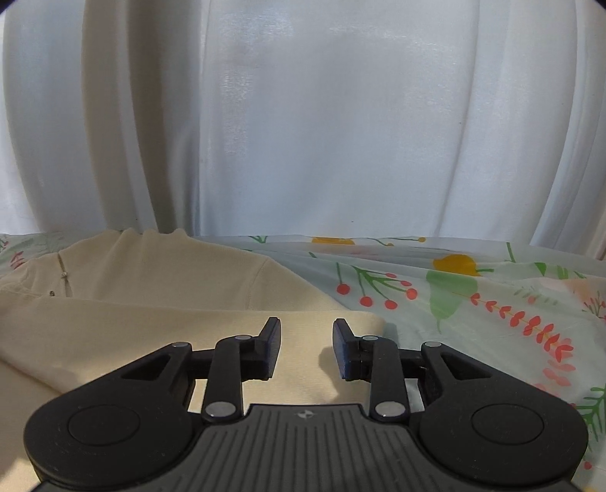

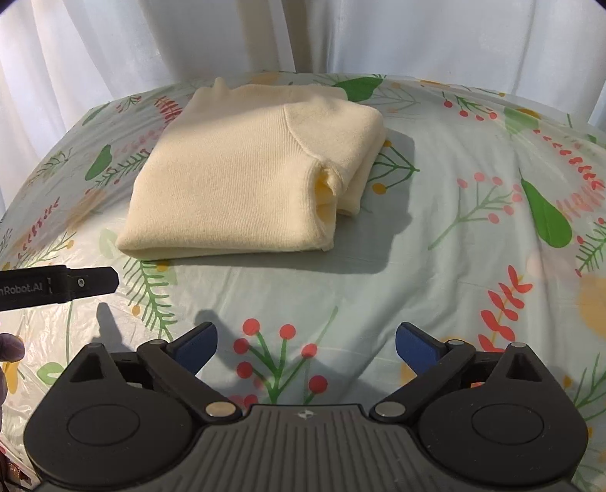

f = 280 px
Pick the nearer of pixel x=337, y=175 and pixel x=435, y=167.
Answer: pixel x=337, y=175
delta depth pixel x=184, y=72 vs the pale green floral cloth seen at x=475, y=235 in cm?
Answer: 24.6 centimeters
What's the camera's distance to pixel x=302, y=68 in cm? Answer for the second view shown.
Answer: 43.8 centimeters
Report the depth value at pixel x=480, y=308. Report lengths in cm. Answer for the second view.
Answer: 17.5 centimeters
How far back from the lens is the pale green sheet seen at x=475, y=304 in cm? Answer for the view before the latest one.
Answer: 23.2 centimeters
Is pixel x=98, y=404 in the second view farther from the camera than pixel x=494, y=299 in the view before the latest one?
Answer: no
